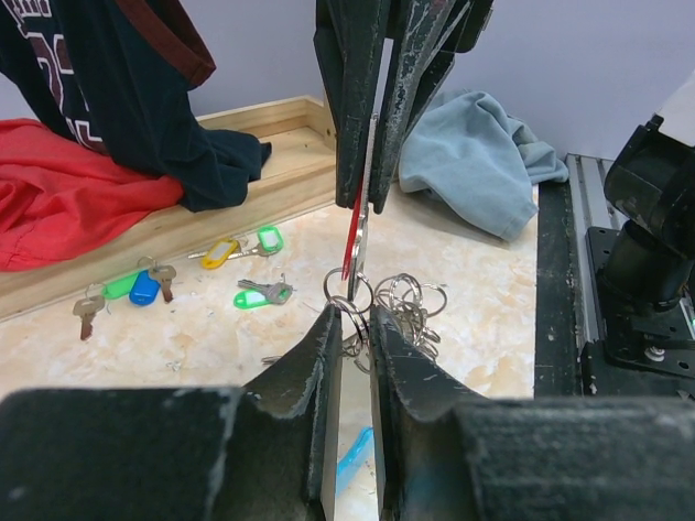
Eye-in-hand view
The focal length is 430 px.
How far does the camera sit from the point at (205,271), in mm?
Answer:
423
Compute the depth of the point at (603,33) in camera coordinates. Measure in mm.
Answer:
546
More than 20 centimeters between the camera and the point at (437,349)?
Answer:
yes
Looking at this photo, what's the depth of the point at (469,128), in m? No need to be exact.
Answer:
0.53
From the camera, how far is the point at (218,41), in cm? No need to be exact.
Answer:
73
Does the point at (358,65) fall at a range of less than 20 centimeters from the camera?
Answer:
yes
